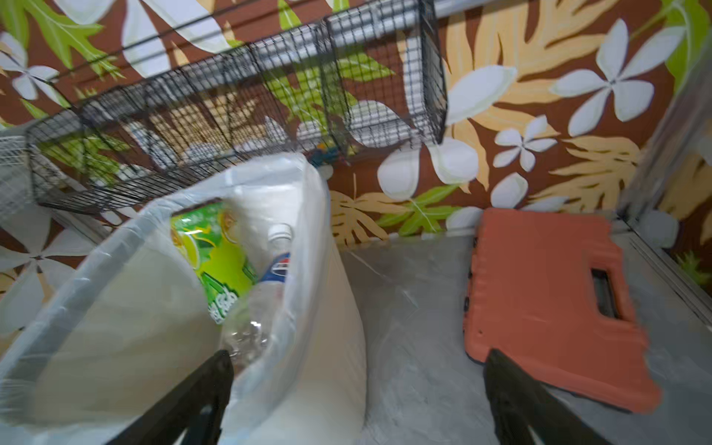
The straight-line distance between the gripper tips and the orange tool case near [550, 309] is thirty-six centimetres.
